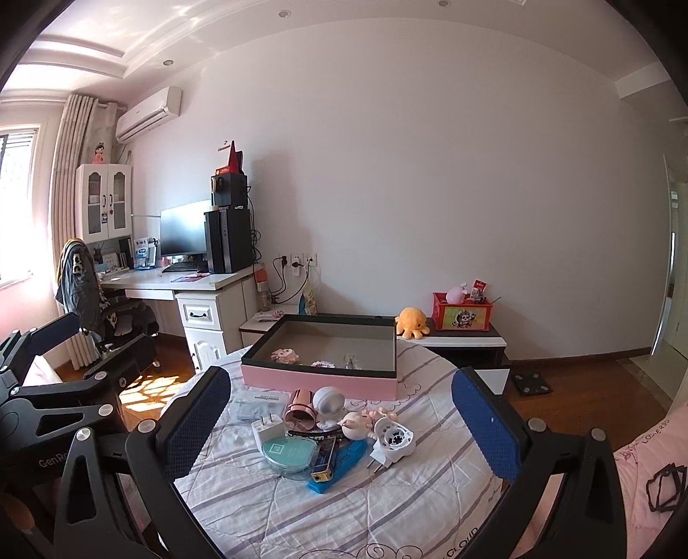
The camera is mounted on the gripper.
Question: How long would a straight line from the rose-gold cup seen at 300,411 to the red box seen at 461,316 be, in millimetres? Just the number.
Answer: 1260

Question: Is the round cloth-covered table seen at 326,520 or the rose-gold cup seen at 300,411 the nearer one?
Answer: round cloth-covered table

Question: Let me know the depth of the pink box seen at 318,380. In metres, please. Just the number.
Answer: 0.435

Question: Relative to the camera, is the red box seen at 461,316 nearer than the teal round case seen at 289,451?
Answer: nope

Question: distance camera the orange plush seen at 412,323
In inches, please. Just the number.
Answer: 53.1

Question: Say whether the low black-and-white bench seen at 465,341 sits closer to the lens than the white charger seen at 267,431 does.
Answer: nope

